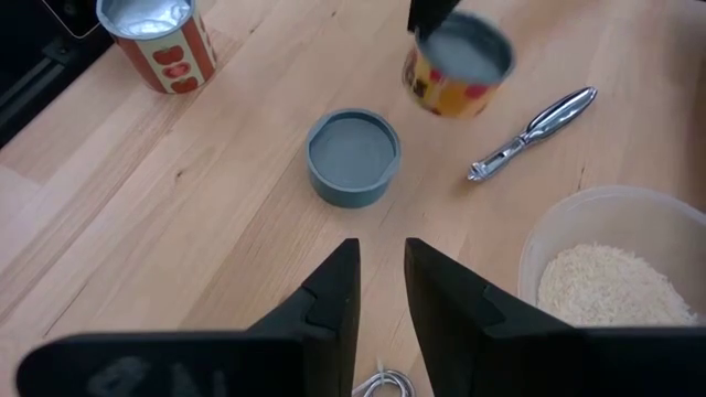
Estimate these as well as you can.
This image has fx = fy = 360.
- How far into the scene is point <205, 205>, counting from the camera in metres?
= 0.254
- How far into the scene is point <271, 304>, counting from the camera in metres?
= 0.234
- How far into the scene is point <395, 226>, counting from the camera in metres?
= 0.259
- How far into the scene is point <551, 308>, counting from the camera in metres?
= 0.235
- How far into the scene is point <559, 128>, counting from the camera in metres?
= 0.299
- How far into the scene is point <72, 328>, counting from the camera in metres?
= 0.221
